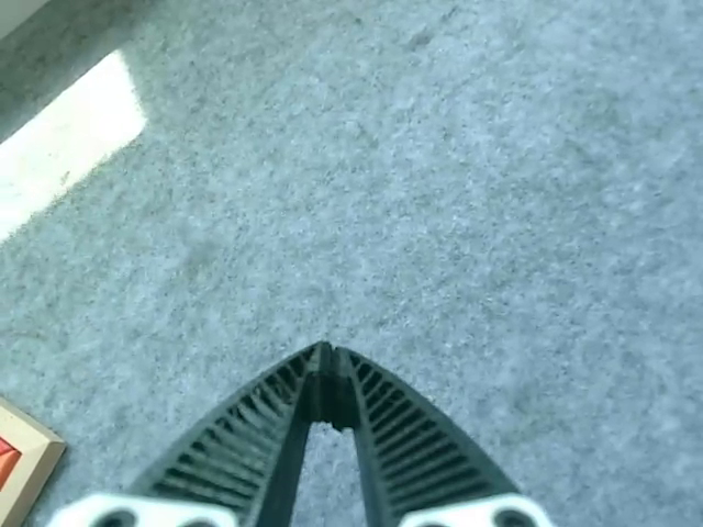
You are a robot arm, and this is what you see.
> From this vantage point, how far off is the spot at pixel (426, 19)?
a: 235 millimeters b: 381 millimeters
a: 235 millimeters
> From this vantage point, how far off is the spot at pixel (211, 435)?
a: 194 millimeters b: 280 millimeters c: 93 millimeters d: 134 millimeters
c: 93 millimeters
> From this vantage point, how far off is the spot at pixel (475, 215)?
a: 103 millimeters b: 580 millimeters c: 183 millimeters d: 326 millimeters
c: 183 millimeters
